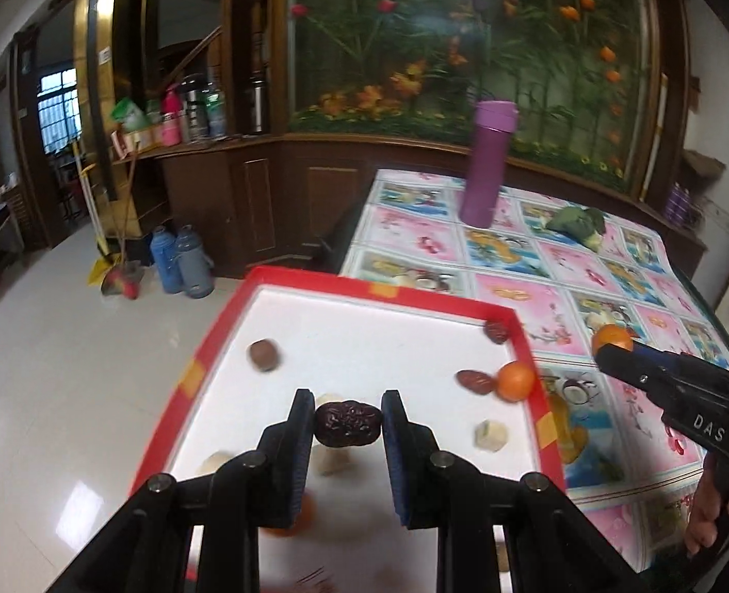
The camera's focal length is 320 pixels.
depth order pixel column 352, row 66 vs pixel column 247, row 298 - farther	Pixel column 352, row 66
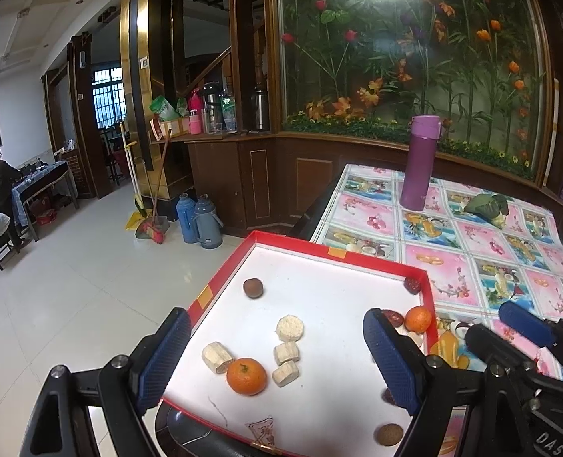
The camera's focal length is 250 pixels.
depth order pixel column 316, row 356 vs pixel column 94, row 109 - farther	Pixel column 94, row 109
